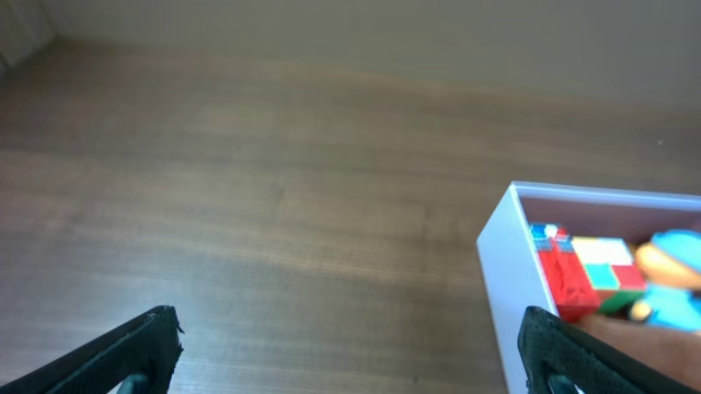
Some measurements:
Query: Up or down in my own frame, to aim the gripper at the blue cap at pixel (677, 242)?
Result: Move down.
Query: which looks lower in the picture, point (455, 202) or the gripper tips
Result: The gripper tips are lower in the picture.
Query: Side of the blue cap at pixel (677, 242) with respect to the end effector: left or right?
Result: I'm going with right.
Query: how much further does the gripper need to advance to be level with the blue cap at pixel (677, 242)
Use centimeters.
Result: Estimated 18.2 centimeters.
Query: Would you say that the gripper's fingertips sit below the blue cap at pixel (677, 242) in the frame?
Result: Yes.
